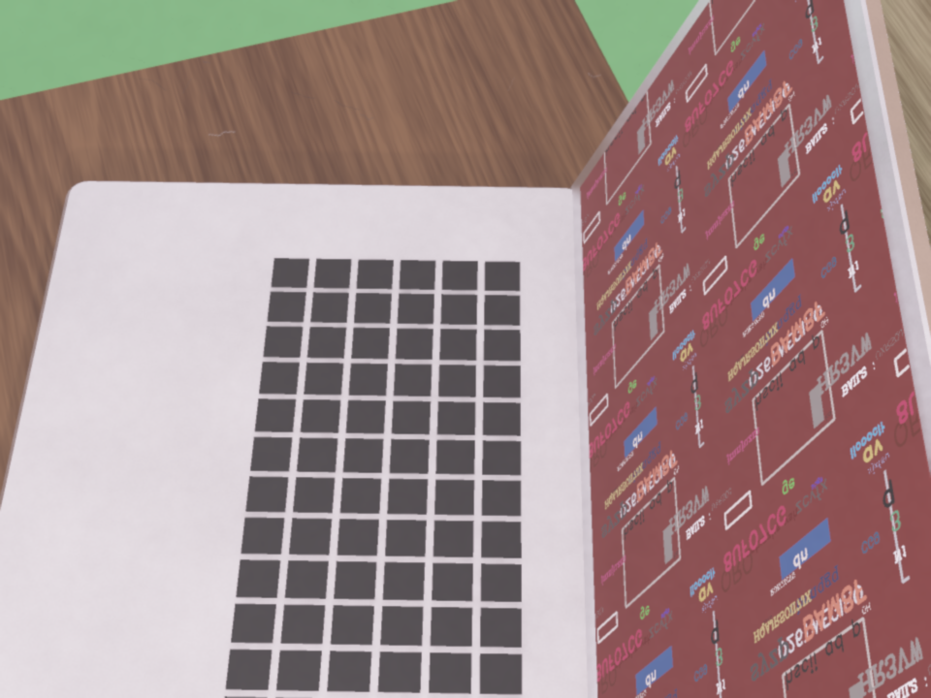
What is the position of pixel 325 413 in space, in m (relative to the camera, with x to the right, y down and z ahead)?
(-0.059, 0.027, 0.648)

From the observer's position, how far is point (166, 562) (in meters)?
0.608

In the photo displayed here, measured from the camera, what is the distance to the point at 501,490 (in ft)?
2.056

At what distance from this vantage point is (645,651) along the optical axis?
0.539 m

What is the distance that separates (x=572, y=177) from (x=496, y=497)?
189 mm

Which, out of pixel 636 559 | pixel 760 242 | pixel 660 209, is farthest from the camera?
pixel 660 209

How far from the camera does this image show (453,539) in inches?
24.16

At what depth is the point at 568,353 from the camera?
0.667 meters

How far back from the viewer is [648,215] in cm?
62.6

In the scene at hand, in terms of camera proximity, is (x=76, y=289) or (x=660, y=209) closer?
(x=660, y=209)

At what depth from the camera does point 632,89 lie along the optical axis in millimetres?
1980

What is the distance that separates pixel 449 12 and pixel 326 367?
0.242m

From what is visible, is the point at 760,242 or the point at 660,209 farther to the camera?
the point at 660,209

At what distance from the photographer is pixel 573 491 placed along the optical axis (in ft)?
2.059

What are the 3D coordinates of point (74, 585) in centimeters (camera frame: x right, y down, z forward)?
(-15.3, 9.2, 60.3)

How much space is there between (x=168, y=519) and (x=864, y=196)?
0.306 m

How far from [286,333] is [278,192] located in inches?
3.23

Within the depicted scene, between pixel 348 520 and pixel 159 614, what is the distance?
8.2cm

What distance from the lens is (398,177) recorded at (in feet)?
2.433

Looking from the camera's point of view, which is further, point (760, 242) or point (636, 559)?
point (636, 559)

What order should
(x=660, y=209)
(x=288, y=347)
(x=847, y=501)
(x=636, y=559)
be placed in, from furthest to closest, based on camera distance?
(x=288, y=347), (x=660, y=209), (x=636, y=559), (x=847, y=501)

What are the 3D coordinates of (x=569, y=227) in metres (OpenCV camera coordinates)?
(0.048, -0.056, 0.708)

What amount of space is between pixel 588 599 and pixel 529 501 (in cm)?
5.0
